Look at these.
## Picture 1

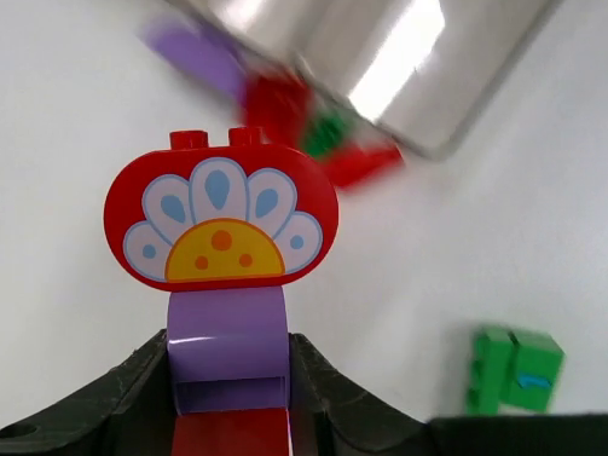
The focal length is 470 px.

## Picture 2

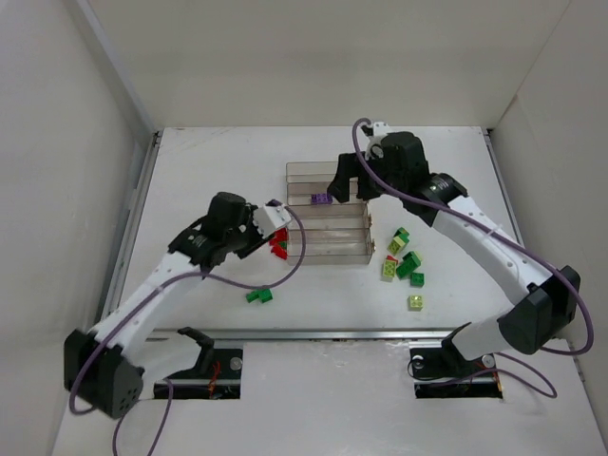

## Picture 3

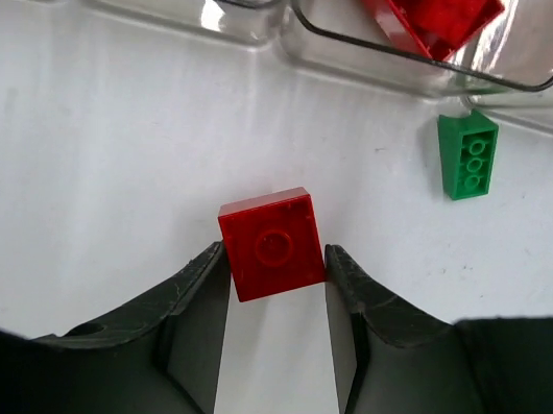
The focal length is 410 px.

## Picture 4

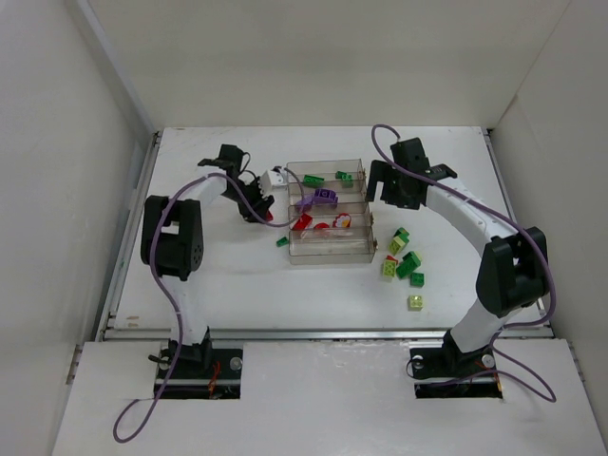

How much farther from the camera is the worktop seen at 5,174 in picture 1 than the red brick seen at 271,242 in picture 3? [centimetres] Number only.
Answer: 21.1
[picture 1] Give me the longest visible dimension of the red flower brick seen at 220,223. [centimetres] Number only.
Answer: 6.2
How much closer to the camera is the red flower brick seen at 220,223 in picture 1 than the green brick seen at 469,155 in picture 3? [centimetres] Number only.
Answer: 3.7
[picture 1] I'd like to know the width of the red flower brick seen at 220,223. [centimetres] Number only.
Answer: 3.8
